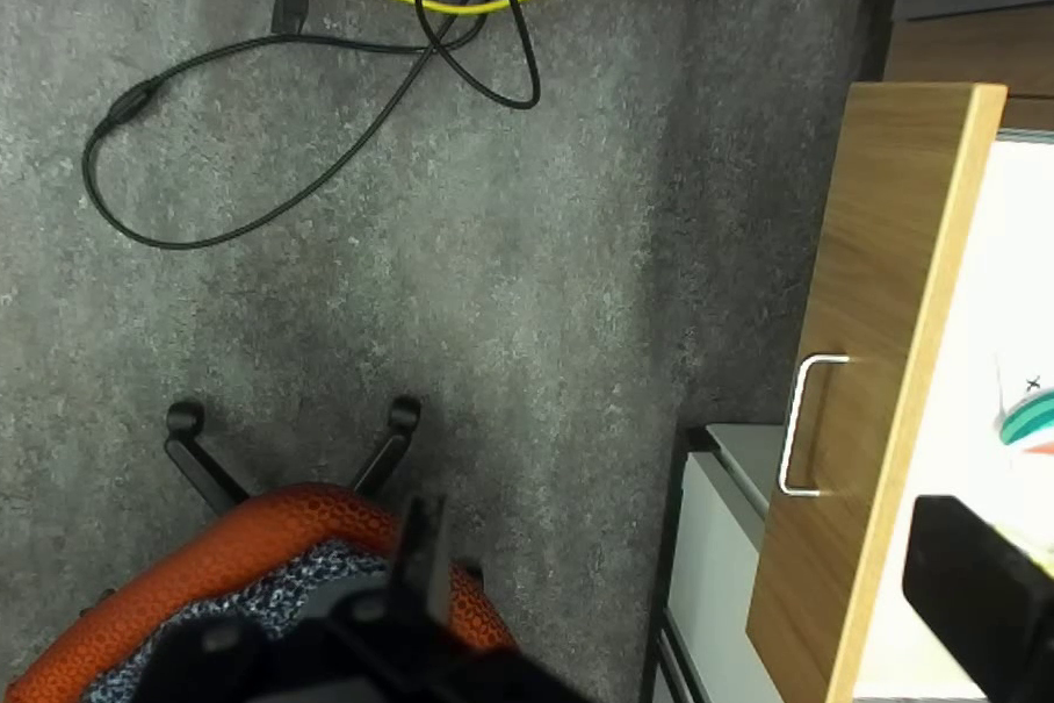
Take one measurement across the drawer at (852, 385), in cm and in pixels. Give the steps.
Physical size: about 45.2 cm
Opposite edges: (775, 688), (930, 85)
Apparent size = sqrt((930 - 775)^2 + (688 - 85)^2) = 623 px
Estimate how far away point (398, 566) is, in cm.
12.9
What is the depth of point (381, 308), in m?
1.37
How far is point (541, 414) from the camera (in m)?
1.46
